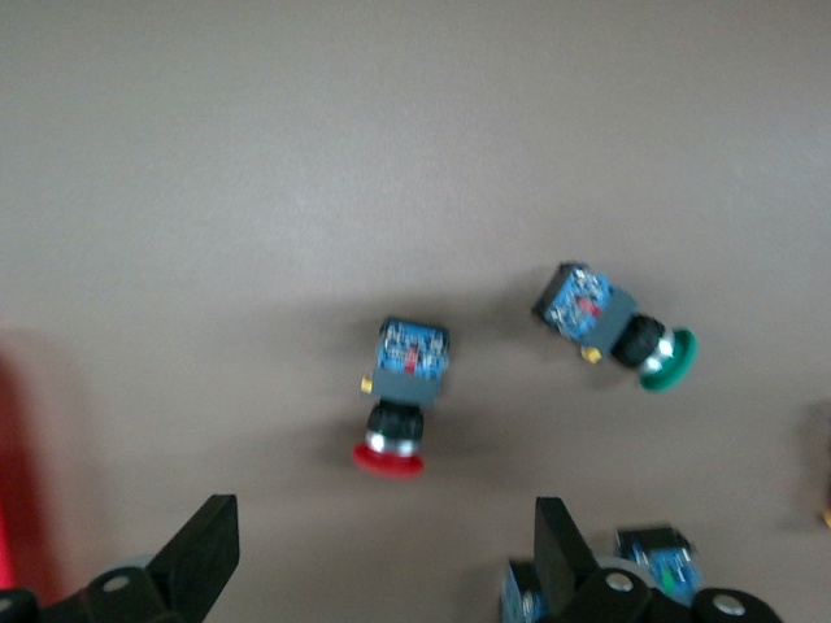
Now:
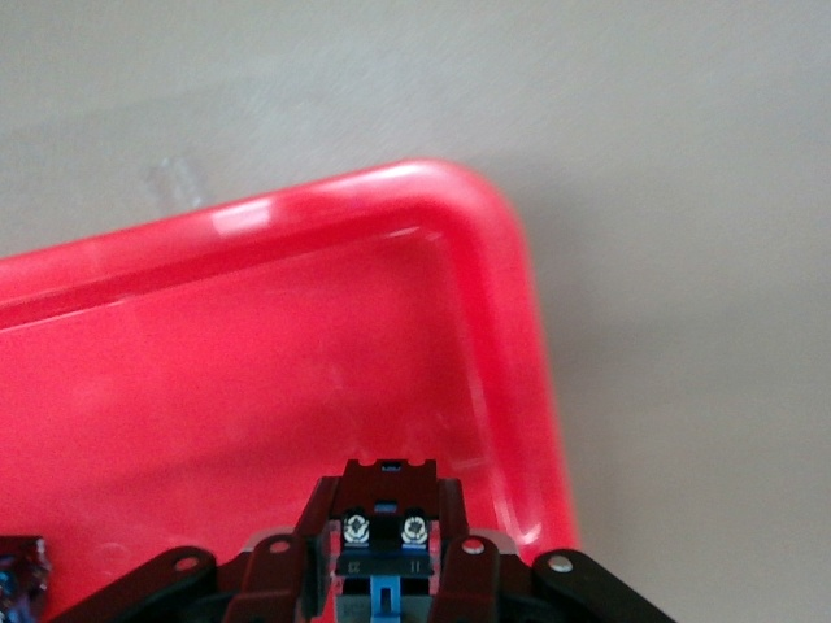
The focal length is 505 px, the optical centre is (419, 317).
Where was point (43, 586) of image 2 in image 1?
out of view
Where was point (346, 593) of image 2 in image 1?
moved
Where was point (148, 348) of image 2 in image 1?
out of view
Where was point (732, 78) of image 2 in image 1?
[203, 301]
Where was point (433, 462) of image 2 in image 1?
moved
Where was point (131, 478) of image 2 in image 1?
out of view
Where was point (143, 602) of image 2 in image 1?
on the gripper
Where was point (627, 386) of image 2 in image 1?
[128, 516]
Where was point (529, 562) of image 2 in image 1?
on the gripper
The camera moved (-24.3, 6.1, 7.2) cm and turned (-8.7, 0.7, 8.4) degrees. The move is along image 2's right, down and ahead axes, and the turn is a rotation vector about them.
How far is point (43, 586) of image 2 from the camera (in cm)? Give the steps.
Match in image 1: out of view, so can't triangulate
Depth ≈ 21.4 cm
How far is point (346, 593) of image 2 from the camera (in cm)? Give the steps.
Match in image 1: it moved, so can't triangulate
Depth ≈ 12.7 cm
